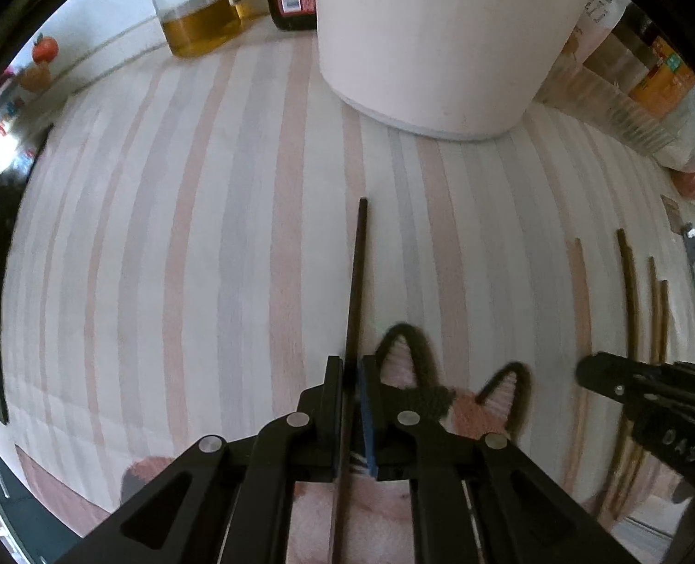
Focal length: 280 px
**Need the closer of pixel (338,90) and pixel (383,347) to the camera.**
pixel (383,347)

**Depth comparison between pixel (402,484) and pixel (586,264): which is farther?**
It would be pixel (586,264).

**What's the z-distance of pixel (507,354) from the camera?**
Around 139 mm.

